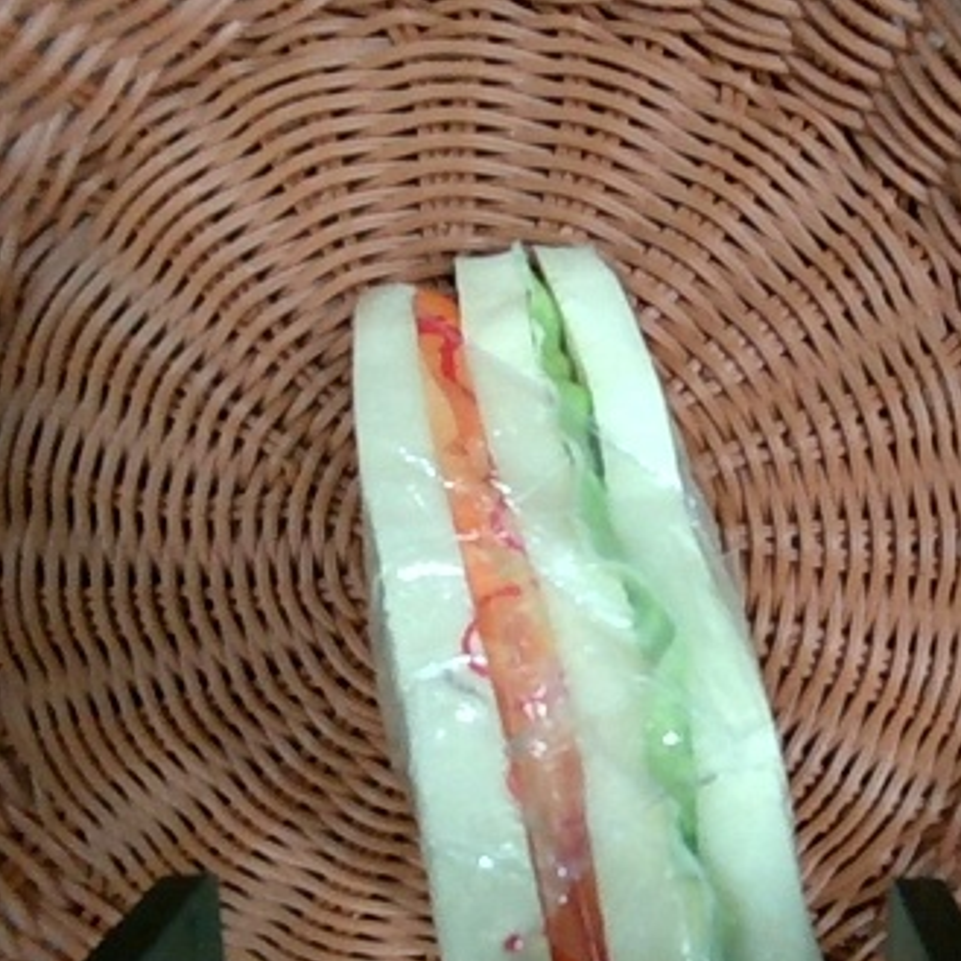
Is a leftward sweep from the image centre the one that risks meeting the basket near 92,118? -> Yes.
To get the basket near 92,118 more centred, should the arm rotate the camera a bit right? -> No.
